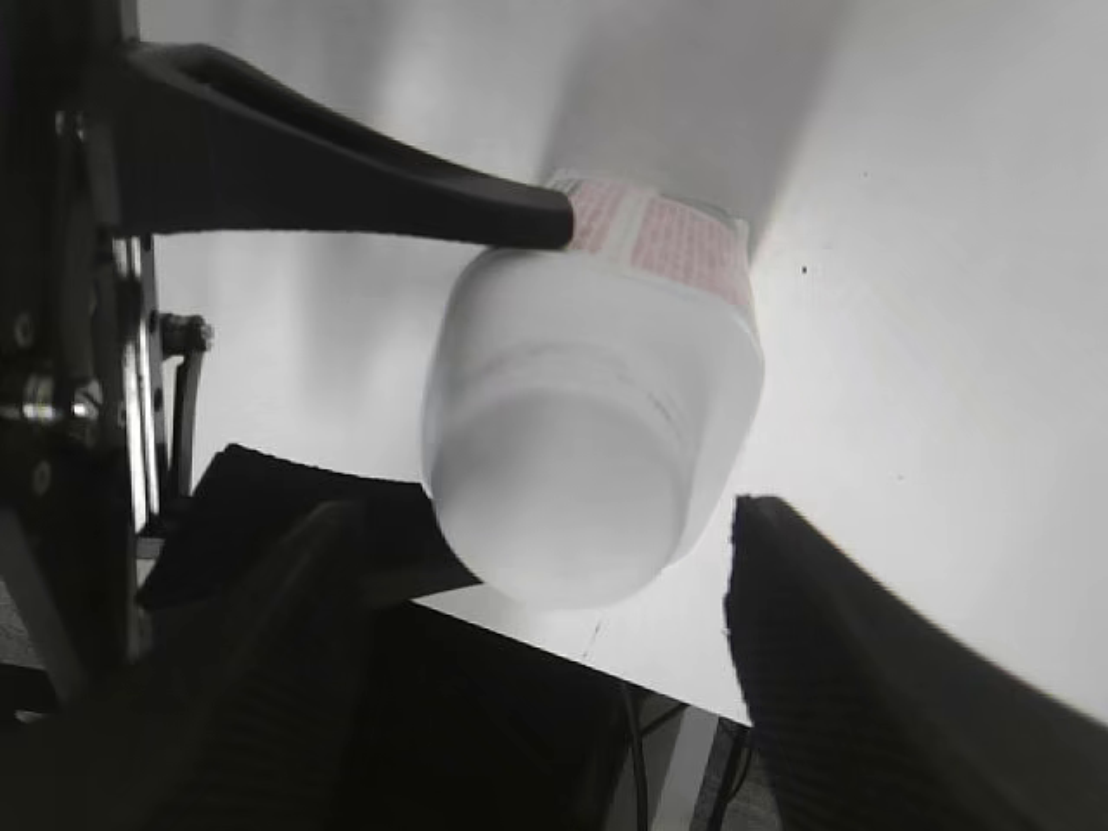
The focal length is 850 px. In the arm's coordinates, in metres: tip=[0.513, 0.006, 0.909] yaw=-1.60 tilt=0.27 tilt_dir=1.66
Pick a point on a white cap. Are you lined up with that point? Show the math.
White cap: at (560, 492)
Spot straight below the gripper: (555, 547)
Offset right in the picture: about 0.000 m
Offset up in the picture: about 0.008 m
Picture right, in the arm's axes = (cos(yaw), sin(yaw)) = (cos(-1.60), sin(-1.60)) = (-0.029, -1.000)
Picture up, in the arm's axes = (-sin(yaw), cos(yaw)) = (1.000, -0.029)
Move = offset right * picture right + offset up * picture up = 0.000 * (-0.029, -1.000) + 0.008 * (1.000, -0.029) = (0.008, 0.000) m
Target = tip + move = (0.513, 0.006) + (0.008, 0.000) = (0.521, 0.006) m
Distance to move = sqrt(0.008^2 + 0.000^2) = 0.008 m
Lined up (within 0.02 m)? 0.008 < 0.02, so yes
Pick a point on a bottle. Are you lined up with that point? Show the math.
Bottle: at (594, 381)
Spot straight below the gripper: (555, 547)
Offset right in the picture: about 0.002 m
Offset up in the picture: about 0.022 m
Picture right, in the arm's axes = (cos(yaw), sin(yaw)) = (cos(-1.60), sin(-1.60)) = (-0.029, -1.000)
Picture up, in the arm's axes = (-sin(yaw), cos(yaw)) = (1.000, -0.029)
Move = offset right * picture right + offset up * picture up = 0.002 * (-0.029, -1.000) + 0.022 * (1.000, -0.029) = (0.022, -0.003) m
Target = tip + move = (0.513, 0.006) + (0.022, -0.003) = (0.535, 0.003) m
Distance to move = sqrt(0.022^2 + (-0.003)^2) = 0.022 m
Lined up (within 0.02 m)? 0.022 >= 0.02, so no
